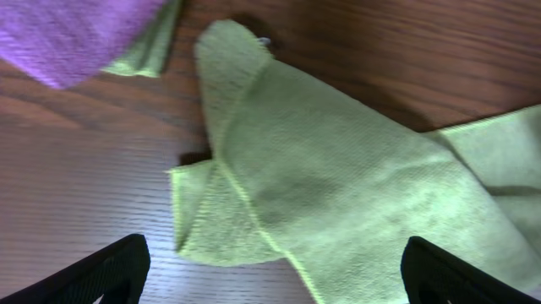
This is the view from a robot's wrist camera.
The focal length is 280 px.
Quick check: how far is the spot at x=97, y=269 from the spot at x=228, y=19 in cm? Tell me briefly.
15.6 cm or so.
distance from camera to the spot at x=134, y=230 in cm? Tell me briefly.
Somewhere near 17.9 cm.
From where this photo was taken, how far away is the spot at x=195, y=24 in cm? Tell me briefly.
Approximately 17.2 cm.
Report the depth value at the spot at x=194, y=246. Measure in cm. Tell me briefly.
That's 18.1 cm.
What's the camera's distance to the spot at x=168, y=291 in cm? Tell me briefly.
Roughly 18.6 cm from the viewpoint.
